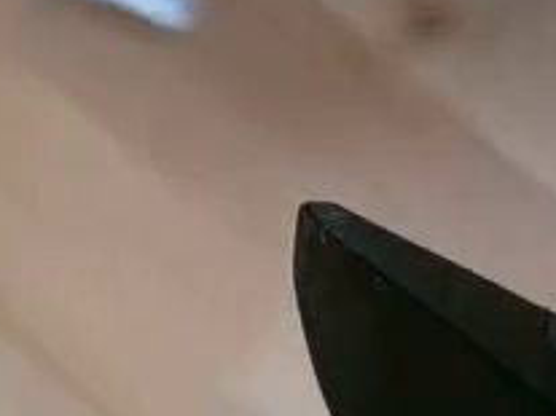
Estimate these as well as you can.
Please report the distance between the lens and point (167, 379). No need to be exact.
Approx. 19 cm

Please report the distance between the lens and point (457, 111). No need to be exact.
Approx. 17 cm

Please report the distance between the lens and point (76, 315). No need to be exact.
Approx. 18 cm

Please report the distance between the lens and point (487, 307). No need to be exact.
Approx. 9 cm

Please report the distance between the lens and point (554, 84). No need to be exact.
Approx. 17 cm

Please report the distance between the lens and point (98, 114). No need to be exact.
Approx. 17 cm

